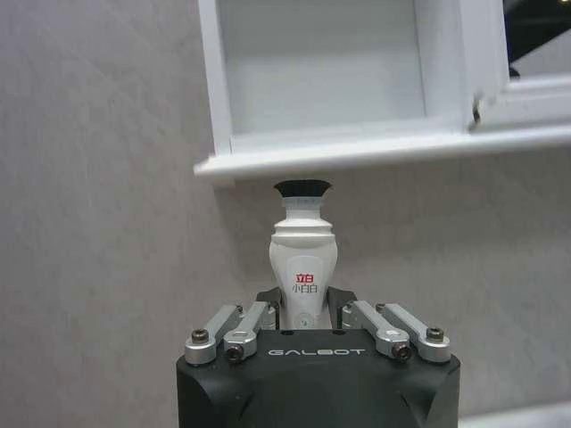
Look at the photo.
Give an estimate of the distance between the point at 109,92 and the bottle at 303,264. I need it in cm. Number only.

40.2

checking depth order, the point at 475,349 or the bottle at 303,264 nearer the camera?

bottle at 303,264

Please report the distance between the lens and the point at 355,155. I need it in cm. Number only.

36.5

